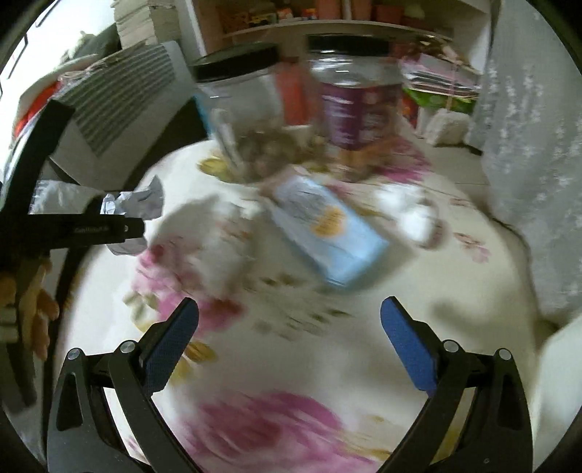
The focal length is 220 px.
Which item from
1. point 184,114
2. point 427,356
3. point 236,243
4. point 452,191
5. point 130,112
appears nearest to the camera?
point 427,356

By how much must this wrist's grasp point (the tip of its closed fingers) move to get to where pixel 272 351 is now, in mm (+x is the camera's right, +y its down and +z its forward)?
(-16, 55, 34)

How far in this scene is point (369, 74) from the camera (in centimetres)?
16.1

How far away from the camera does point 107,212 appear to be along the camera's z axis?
15.4cm

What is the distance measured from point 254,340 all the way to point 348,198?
0.173m

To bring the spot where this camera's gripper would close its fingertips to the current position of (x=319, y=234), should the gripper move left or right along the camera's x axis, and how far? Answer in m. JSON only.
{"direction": "right", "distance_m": 0.022}

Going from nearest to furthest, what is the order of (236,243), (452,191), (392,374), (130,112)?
(392,374), (236,243), (452,191), (130,112)

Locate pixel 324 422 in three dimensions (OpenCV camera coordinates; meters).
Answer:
(0.025, 0.139, 0.124)

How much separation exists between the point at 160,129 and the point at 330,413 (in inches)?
32.53

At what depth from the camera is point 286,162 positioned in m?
0.277

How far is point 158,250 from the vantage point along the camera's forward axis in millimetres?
237

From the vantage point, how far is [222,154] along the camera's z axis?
263mm

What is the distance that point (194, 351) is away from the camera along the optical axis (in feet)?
0.551

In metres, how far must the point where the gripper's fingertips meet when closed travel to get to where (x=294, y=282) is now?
0.066

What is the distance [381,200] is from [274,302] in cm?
13.5

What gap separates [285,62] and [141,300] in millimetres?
300

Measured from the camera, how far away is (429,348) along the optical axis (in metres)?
0.064

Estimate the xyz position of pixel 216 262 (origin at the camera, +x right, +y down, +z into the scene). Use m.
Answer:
(-0.063, 0.021, 0.183)

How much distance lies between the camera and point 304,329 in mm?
171

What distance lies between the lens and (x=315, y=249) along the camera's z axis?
17.9 cm

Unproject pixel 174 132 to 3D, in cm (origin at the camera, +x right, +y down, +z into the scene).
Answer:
(-42.9, -38.8, 68.2)

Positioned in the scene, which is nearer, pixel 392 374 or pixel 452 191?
pixel 392 374

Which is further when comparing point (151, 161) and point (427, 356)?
point (151, 161)

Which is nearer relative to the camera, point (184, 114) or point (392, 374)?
point (392, 374)

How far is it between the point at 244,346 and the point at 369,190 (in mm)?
206

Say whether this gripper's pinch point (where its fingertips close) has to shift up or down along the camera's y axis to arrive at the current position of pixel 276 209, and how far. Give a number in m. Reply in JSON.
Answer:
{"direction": "up", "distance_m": 0.062}

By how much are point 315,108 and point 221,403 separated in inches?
11.76
